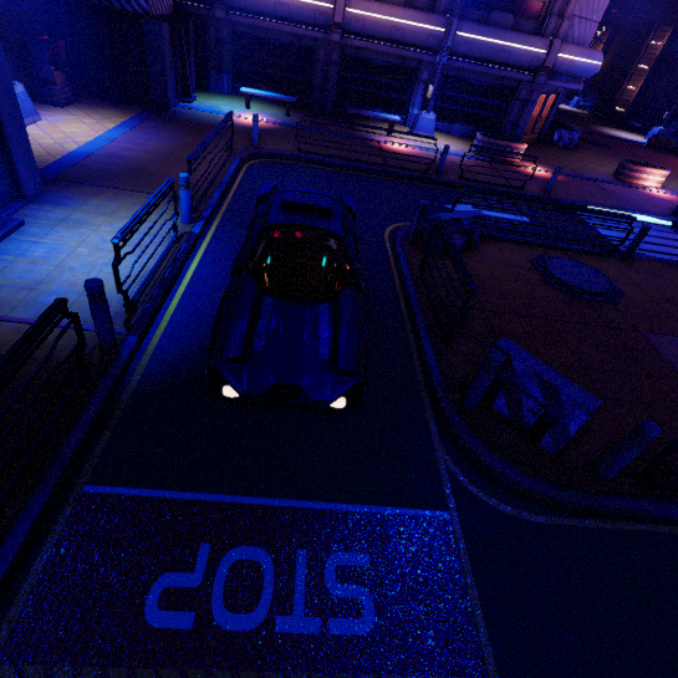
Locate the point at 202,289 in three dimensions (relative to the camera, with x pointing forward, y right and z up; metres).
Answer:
(7.32, -2.54, 0.93)

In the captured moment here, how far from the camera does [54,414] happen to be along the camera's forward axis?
15.1 ft

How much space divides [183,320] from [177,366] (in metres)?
1.07

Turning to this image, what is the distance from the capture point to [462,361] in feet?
22.2

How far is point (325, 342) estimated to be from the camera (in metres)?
5.14

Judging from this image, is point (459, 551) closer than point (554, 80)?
Yes

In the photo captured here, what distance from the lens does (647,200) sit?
17.0 meters

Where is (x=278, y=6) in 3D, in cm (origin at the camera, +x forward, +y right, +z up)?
(1617, -259, 1411)

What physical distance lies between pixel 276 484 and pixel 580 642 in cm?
345

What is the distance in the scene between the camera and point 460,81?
19203 millimetres

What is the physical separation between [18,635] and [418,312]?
6.64 m

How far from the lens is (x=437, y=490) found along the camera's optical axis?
5.10 m

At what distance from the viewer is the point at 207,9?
16.4 m

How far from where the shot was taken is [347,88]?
19.3m

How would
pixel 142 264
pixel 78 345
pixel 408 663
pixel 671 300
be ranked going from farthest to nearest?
pixel 671 300, pixel 142 264, pixel 78 345, pixel 408 663

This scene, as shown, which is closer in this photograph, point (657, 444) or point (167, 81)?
point (657, 444)

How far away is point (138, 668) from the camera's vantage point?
340cm

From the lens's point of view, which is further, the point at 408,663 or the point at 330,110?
the point at 330,110

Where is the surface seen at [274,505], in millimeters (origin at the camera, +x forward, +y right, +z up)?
(4588, -734, -1872)

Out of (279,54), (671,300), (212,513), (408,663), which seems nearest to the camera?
(408,663)

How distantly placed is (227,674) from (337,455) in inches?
93.1

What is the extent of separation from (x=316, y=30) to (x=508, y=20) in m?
8.66

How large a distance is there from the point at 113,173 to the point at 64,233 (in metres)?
3.28
